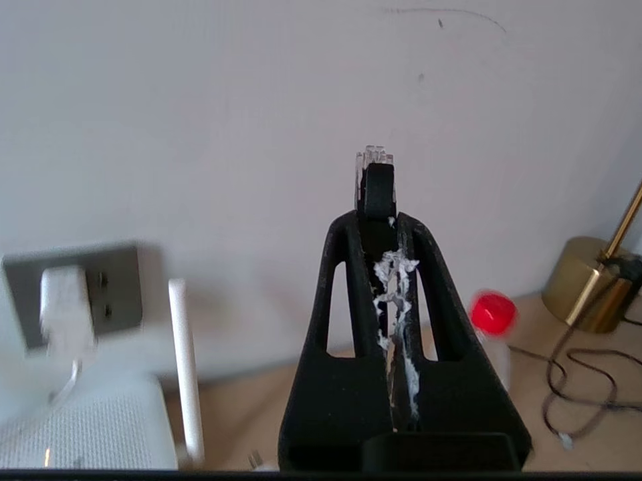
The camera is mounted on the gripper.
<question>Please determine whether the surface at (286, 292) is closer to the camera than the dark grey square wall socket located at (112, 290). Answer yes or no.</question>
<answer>No.</answer>
